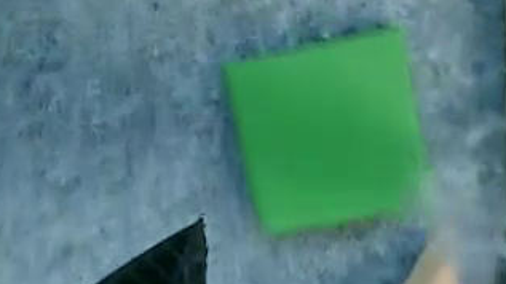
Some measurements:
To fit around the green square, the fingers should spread 3.5 cm.
